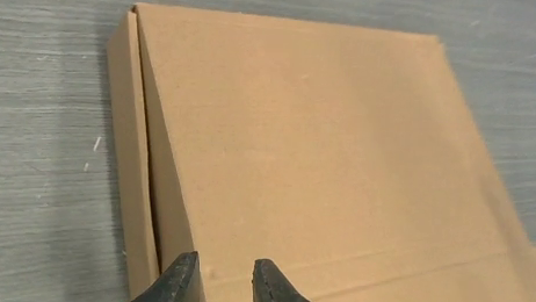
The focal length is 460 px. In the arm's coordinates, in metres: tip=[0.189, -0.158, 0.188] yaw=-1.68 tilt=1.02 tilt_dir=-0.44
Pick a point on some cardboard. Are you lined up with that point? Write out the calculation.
Cardboard: pixel (316, 148)
Where the gripper would land if it went straight down: (102, 245)
Offset right in the picture ≈ 0.103 m
Offset up in the picture ≈ 0.061 m
Picture right, in the arm's axes = (cos(yaw), sin(yaw)) = (cos(-1.68), sin(-1.68)) = (-0.109, -0.994)
Picture up, in the arm's axes = (-sin(yaw), cos(yaw)) = (0.994, -0.109)
Move = offset right × picture right + offset up × picture up = 0.103 × (-0.109, -0.994) + 0.061 × (0.994, -0.109) = (0.049, -0.109) m
Goal = tip + move = (0.189, -0.158) + (0.049, -0.109) = (0.238, -0.267) m
Distance to move = √(0.049² + (-0.109)²) = 0.120 m
Lined up (within 0.02 m)? 0.120 ≥ 0.02, so no
